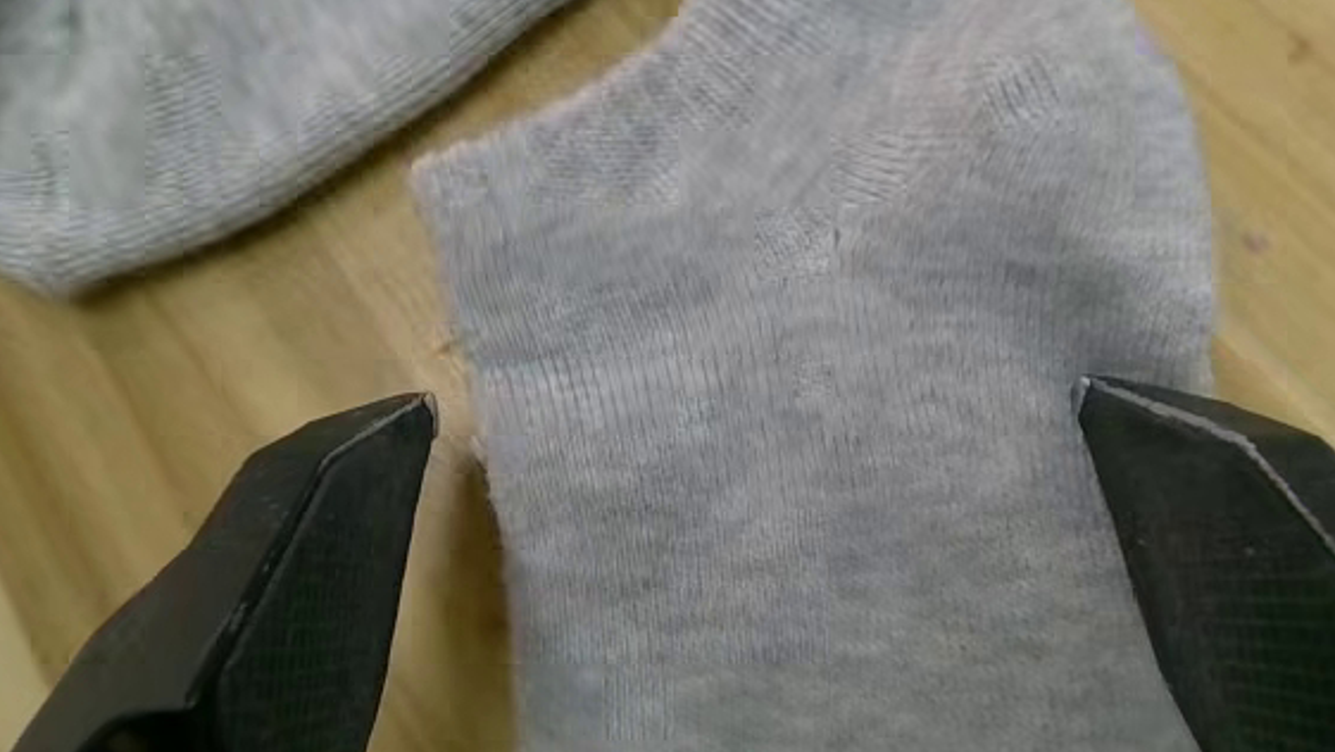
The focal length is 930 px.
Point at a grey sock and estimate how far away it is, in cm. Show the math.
Location: (791, 286)
Endpoints: (483, 421), (1206, 358)
Span in the image = √((1206 − 483)² + (421 − 358)²) = 726 px
Actual span ≈ 8.1 cm
Depth = focal length × actual span ÷ span in the image = 930 × 8.1 ÷ 726 = 10.4 cm
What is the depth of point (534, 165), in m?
0.109
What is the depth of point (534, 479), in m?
0.101
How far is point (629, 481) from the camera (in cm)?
10.0
